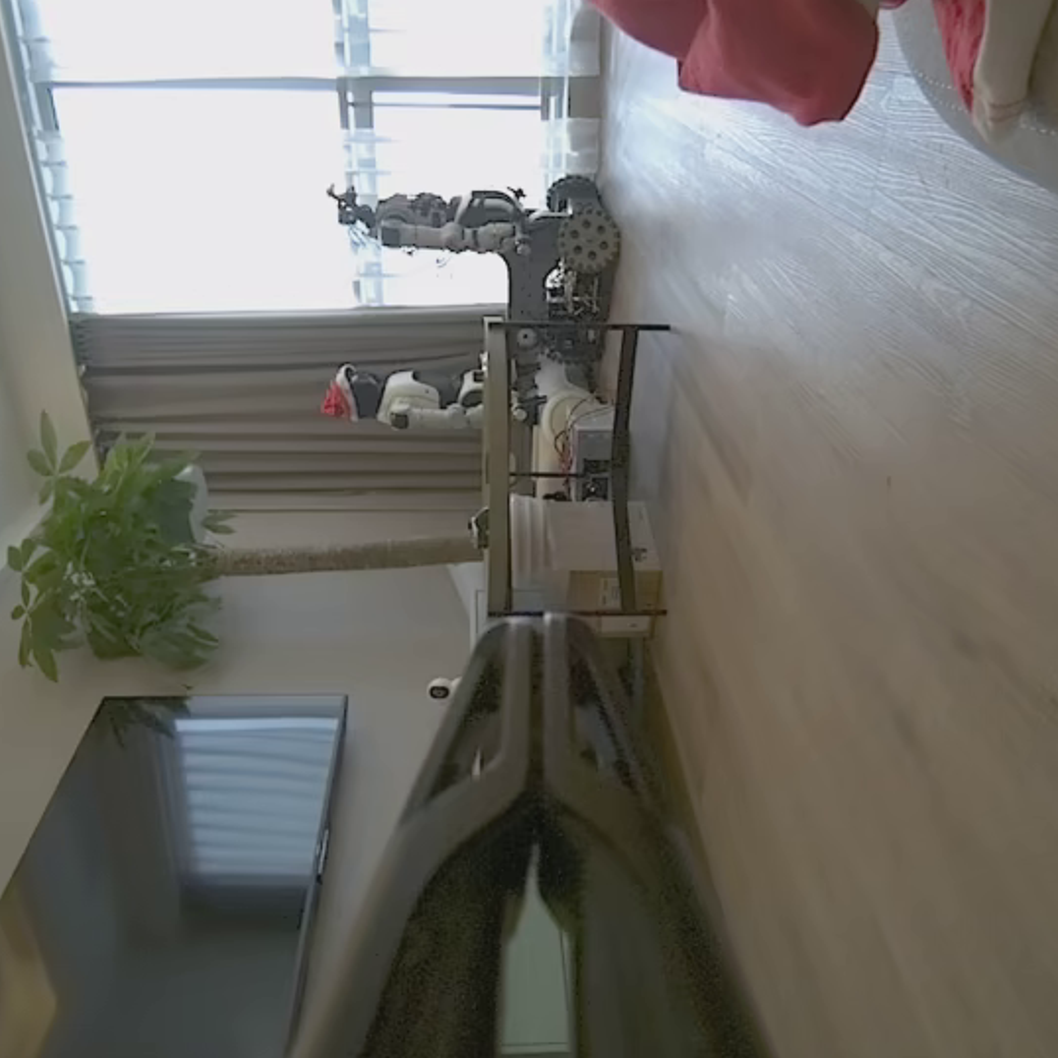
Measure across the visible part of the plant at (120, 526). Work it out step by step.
Real size ≈ 85.3 cm
Edges: (105, 659), (131, 434)
Size in pixels = √((131 - 105)² + (659 - 434)²) = 226 px
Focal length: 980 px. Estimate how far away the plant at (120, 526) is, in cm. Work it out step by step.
Distance from the camera = focal length · real size / size in pixels = 980 · 85.3 / 226 = 369.9 cm
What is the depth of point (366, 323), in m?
3.966
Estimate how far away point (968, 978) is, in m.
1.016
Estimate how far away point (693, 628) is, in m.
2.305
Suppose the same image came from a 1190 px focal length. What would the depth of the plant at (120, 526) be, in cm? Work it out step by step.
Distance from the camera = focal length · real size / size in pixels = 1190 · 85.3 / 226 = 449.1 cm
